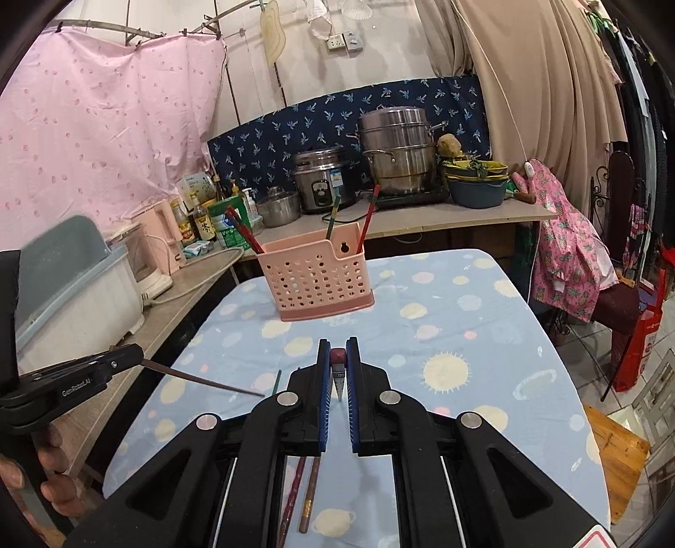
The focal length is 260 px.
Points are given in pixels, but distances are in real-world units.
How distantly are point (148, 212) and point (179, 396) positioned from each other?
619 mm

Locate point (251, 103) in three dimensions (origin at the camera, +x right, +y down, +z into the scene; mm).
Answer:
(-482, -991, 1132)

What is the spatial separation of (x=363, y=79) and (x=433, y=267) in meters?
1.121

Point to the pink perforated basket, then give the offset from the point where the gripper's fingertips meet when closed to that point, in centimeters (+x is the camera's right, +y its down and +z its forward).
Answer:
[317,278], offset (-4.0, -4.5, 32.9)

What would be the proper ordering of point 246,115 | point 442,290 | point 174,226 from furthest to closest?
point 246,115 > point 174,226 > point 442,290

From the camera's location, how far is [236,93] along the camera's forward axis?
1.097m

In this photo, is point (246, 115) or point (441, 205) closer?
point (441, 205)

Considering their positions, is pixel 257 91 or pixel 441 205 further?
pixel 257 91

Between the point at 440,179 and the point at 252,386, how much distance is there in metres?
0.949

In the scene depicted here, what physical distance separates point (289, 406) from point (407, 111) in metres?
0.933

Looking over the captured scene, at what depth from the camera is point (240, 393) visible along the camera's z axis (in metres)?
0.357

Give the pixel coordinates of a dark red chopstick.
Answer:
(338, 356)

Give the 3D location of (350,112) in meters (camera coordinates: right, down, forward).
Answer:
(0.052, -0.806, 1.043)

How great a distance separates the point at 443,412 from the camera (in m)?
0.262

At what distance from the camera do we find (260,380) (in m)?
0.376

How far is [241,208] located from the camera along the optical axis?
0.802 metres

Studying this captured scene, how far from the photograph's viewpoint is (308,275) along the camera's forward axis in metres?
0.455

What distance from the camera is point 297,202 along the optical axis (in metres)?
1.036

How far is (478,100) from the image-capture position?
0.875 metres
